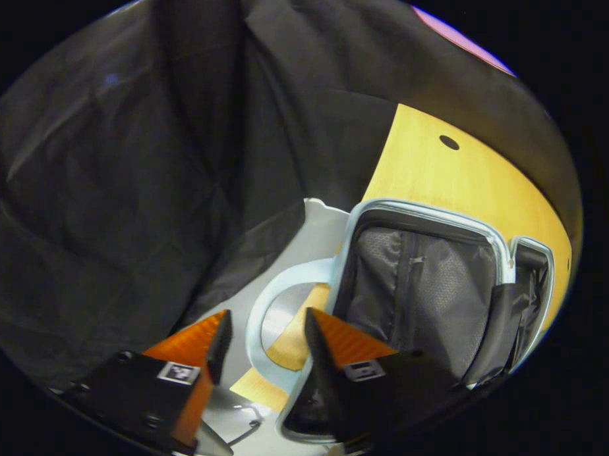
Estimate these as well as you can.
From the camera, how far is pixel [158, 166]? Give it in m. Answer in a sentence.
In camera coordinates, pixel [158, 166] has a depth of 0.328 meters.
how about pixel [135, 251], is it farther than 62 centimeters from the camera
no
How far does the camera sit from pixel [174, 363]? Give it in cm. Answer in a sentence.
Along the camera's viewing axis, pixel [174, 363] is 5.3 centimeters out.
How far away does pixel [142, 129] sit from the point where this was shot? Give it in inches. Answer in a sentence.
The range from the camera to pixel [142, 129] is 9.9 inches.
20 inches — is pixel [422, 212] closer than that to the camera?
yes
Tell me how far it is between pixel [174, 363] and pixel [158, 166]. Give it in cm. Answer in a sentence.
Measured in 3D, the distance from pixel [174, 363] to pixel [158, 166] is 41.6 centimeters.
